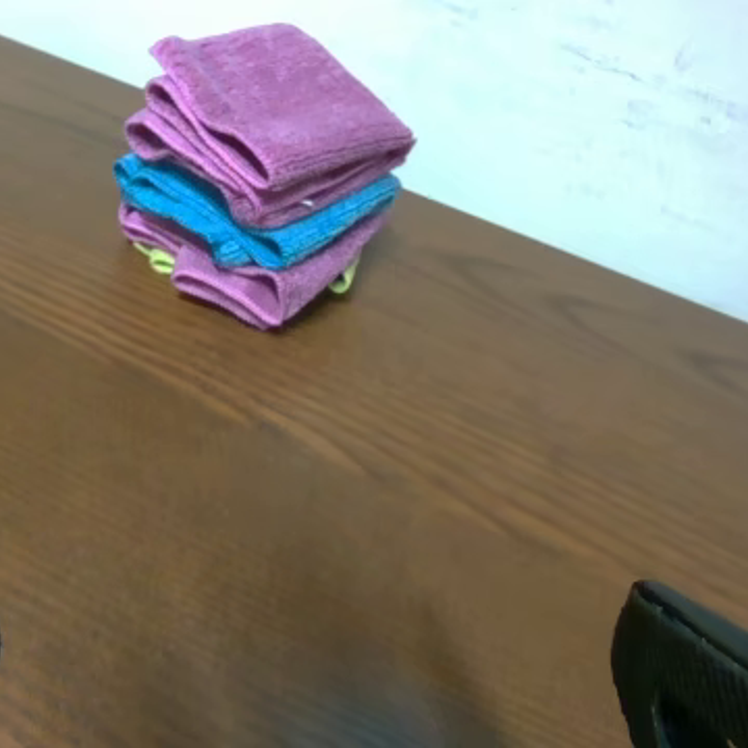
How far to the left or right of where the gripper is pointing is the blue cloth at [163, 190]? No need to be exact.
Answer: Left: 7 centimeters
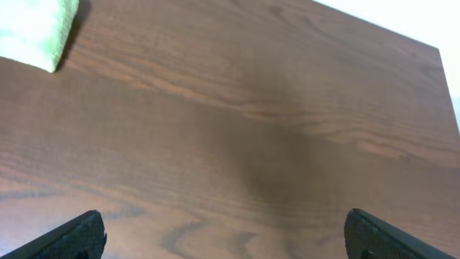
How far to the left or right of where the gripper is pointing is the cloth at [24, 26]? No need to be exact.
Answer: Left: 27 centimeters
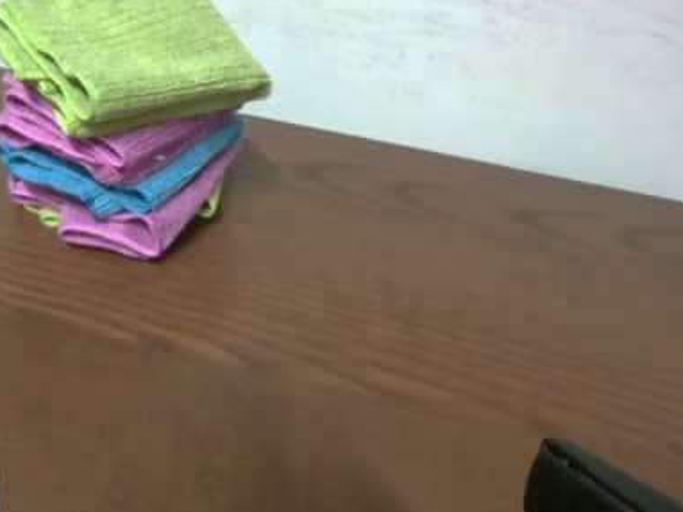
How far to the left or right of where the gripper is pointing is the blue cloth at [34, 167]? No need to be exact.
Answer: Left: 14 centimeters
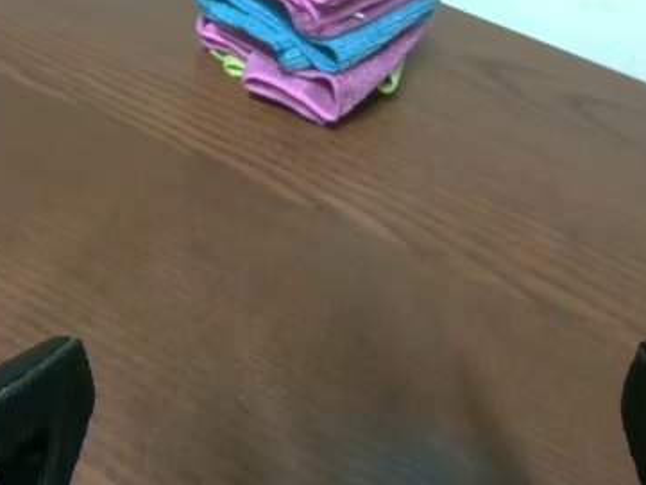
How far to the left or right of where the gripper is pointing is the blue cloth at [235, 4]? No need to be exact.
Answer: Left: 7 centimeters
